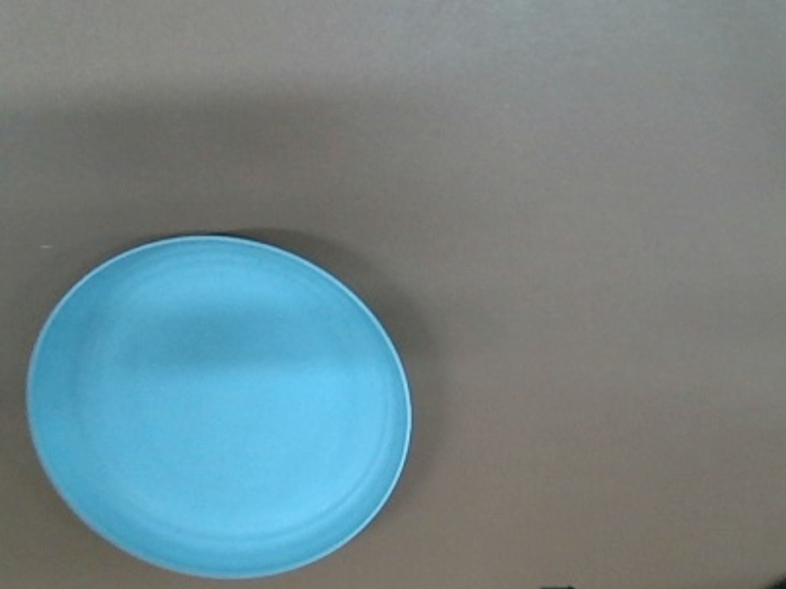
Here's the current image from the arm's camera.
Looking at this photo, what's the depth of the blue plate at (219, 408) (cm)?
41.2 cm
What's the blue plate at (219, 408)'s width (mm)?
205 mm
